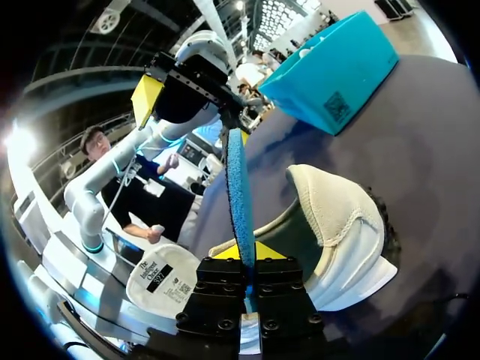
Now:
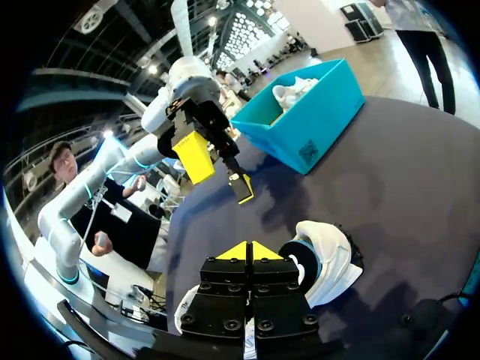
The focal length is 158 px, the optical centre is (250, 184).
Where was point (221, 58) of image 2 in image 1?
[257, 40]
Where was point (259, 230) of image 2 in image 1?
[277, 204]
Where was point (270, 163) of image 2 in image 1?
[300, 130]
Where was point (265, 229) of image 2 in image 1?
[283, 202]
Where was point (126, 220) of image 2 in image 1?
[158, 195]
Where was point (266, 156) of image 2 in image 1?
[296, 122]
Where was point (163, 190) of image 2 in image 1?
[205, 168]
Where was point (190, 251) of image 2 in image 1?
[212, 224]
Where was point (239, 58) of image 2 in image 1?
[276, 39]
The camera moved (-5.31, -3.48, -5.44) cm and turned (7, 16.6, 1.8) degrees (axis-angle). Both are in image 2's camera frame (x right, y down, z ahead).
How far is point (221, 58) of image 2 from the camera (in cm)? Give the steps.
Match in image 1: (257, 40)
Lens distortion: too large to triangulate
Depth by eye ≈ 547.0 cm
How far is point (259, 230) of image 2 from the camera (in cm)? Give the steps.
Match in image 1: (277, 204)
Lens distortion: small
Without the rotation = (277, 204) rotated by (-7, -16.6, -1.8) degrees = (232, 224)
Parallax in x = 232 - 259 = -27 px
Pixels from centre = 232 - 250 = -18 px
Depth = (focal length × move right - pixels from centre × move ahead) / parallax = (158 × (-5.31) - (-18) × (-5.44)) / (-27) = (-838.98 - 97.92) / (-27) = -936.9 / (-27) = 34.7 cm
